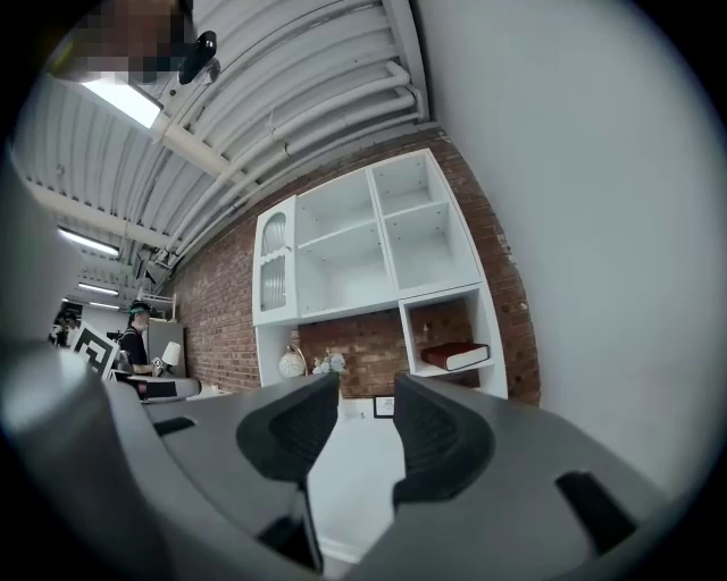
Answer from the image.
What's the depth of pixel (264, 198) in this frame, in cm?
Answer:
146.8
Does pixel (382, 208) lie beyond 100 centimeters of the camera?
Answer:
no
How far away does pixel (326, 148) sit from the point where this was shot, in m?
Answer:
1.088
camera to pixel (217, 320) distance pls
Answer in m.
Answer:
1.405
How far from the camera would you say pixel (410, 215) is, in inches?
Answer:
24.9
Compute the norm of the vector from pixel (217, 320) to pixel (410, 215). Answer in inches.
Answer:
76.2
